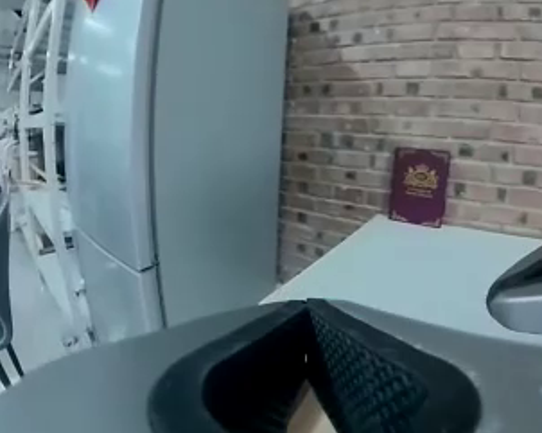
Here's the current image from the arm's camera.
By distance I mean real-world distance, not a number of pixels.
Straight-line distance, pixel (x=234, y=227) to pixel (x=368, y=133): 51.2cm.
In the comparison between pixel (x=146, y=150) and pixel (x=234, y=227), the closer to the camera is pixel (x=146, y=150).
The straight-line distance between pixel (x=467, y=144) and pixel (x=96, y=317) is 135.0cm.
From where the picture was taken, pixel (x=70, y=293) is about 95.2cm away.
Straight-line distance, pixel (x=146, y=150) to pixel (x=78, y=259): 64.0cm.
